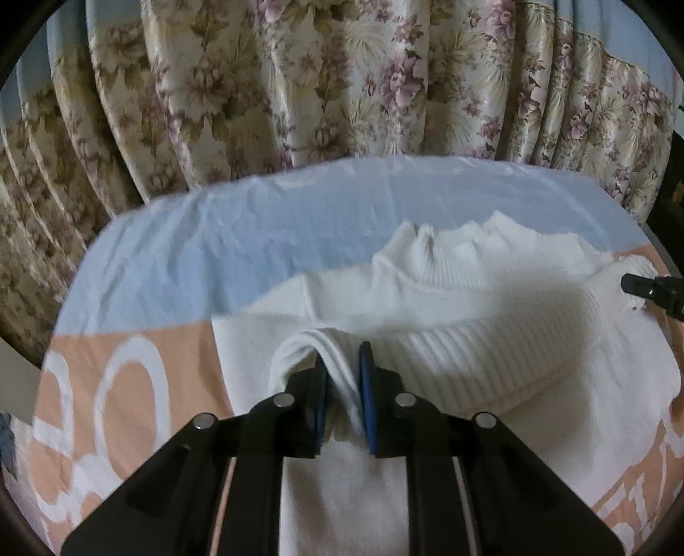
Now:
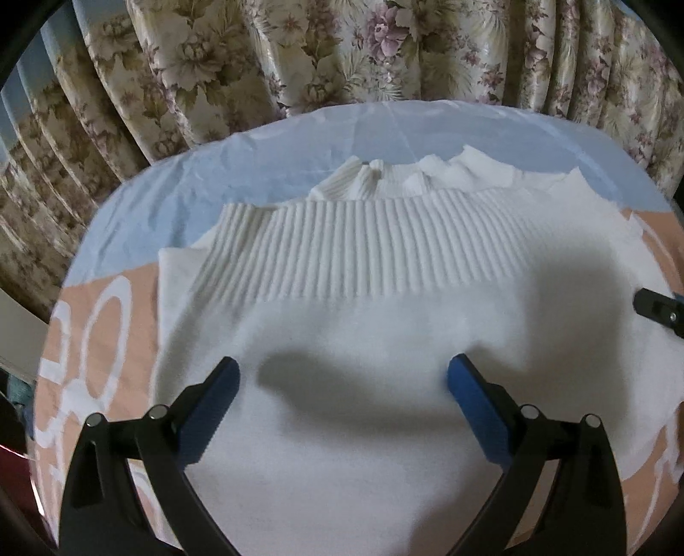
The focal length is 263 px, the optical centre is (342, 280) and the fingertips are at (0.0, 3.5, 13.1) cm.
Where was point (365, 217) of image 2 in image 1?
[437, 286]
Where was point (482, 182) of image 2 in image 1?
[515, 248]
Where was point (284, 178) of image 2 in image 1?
[333, 238]
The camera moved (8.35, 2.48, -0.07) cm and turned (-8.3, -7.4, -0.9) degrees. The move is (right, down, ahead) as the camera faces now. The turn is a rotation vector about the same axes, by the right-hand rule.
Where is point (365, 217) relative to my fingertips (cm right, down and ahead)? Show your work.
Same point in image 1: (437, 286)
Lens distortion: small
Corrected for the turn = (437, 286) rotated by (8.3, 7.4, 0.9) degrees = (479, 249)
Shift in x = 479 - 365 = 114 px
Pixels from centre = 479 - 342 = 137 px
Depth = (focal length * move right - pixels from centre * move ahead) / shift = (263 * 8.35 - 137 * (-0.07)) / 114 = (2196.05 - (-9.59)) / 114 = 2205.64 / 114 = 19.3 cm
Right of the camera: about 1.7 cm
Down from the camera: about -4.8 cm
Offset = (right, down, depth) - fingertips = (1.7, -4.8, 19.3) - (0.0, 3.5, 13.1) = (1.7, -8.3, 6.2) cm
Between the fingers? no
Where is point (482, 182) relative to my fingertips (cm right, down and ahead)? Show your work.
Same point in image 1: (515, 248)
Lens distortion: too large to triangulate
Depth by eye: about 19.6 cm
Right of the camera: about 12.2 cm
Down from the camera: about -8.6 cm
Offset = (right, down, depth) - fingertips = (12.2, -8.6, 19.6) - (0.0, 3.5, 13.1) = (12.2, -12.1, 6.5) cm
Between the fingers? no
